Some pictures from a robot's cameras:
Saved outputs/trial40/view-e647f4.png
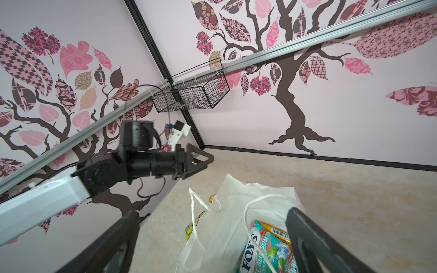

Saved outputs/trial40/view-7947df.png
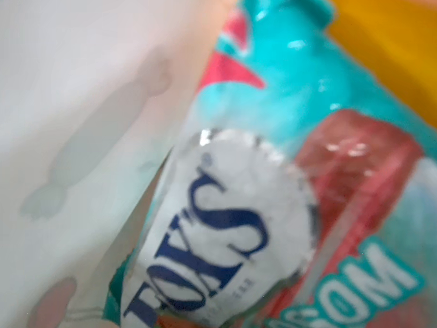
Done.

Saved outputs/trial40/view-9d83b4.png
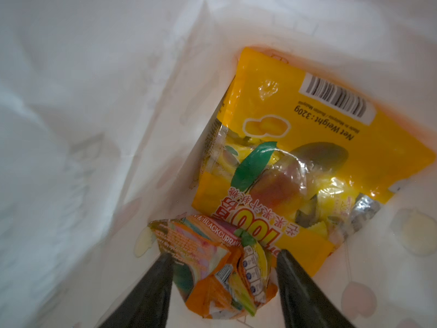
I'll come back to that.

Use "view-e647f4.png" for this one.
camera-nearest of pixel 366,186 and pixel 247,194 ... pixel 247,194
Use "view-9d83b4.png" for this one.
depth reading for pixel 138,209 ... 12.2 centimetres
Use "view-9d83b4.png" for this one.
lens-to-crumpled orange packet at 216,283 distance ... 16.9 centimetres
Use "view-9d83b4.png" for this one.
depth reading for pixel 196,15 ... 6.6 centimetres
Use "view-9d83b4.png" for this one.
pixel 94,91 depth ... 5.4 centimetres
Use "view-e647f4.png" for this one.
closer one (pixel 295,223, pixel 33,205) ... pixel 295,223
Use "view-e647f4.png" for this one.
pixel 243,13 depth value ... 51.1 centimetres
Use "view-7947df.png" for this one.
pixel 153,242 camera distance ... 8.0 centimetres
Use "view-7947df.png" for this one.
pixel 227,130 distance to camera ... 6.1 centimetres
